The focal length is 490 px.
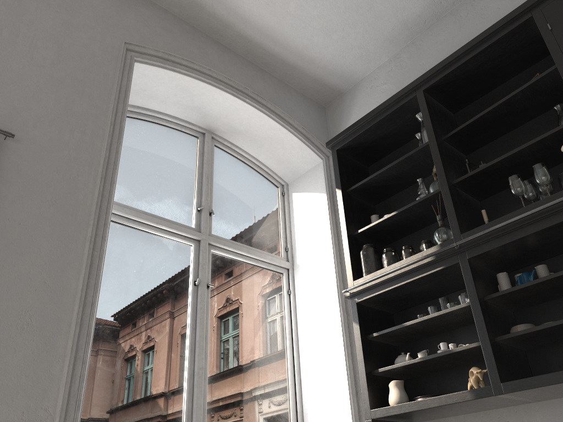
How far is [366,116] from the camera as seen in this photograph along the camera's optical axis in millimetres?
3585

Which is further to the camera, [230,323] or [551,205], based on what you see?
[230,323]

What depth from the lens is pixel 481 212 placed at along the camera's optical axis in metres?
3.05

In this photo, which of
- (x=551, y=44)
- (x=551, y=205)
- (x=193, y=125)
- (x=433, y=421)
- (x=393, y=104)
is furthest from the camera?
(x=193, y=125)

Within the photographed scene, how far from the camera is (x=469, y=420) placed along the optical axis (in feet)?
9.09

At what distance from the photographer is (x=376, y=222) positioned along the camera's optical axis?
3.29 metres

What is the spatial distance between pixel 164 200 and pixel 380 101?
200 centimetres

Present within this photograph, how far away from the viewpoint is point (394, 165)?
11.0 feet

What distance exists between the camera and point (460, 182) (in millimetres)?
2909

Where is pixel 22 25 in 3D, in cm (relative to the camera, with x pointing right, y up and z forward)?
(-148, 109, 279)

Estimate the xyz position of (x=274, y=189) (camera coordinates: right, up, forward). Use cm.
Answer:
(-6, 23, 451)

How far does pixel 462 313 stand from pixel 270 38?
2.63 meters

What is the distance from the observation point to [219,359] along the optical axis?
132 inches

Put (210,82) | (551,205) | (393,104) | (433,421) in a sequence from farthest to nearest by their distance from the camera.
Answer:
(210,82), (393,104), (433,421), (551,205)

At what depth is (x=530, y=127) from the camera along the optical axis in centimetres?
300

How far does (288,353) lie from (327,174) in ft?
5.06

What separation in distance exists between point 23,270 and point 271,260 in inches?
82.5

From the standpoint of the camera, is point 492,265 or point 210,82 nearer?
point 492,265

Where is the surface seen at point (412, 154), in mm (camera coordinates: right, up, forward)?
(872, 404, 3256)

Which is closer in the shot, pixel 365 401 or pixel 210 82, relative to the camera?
pixel 365 401

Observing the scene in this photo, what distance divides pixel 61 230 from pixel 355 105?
2.86 meters

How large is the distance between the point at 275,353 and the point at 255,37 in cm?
253

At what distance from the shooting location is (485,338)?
7.96 ft
